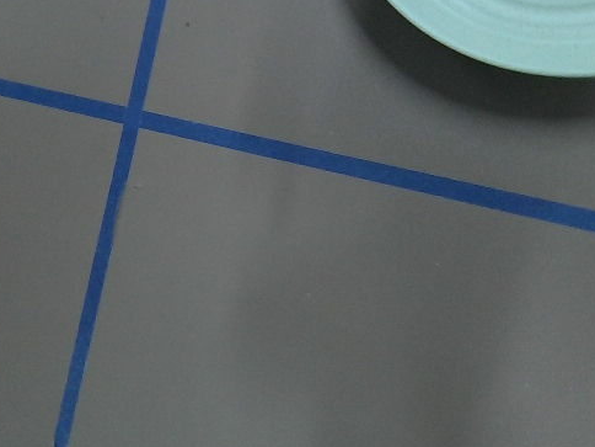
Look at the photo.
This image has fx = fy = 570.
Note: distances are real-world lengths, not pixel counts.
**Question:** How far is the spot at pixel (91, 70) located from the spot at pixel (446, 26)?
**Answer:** 204 millimetres

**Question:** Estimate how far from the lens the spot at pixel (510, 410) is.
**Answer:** 297 millimetres

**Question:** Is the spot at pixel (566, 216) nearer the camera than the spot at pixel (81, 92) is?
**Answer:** yes

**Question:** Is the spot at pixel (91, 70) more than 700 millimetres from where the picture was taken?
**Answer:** no

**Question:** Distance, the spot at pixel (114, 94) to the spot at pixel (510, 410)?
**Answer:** 278 millimetres

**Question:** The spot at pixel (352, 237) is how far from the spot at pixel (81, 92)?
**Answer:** 182 millimetres

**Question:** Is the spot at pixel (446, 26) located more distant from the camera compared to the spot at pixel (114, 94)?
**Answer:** no

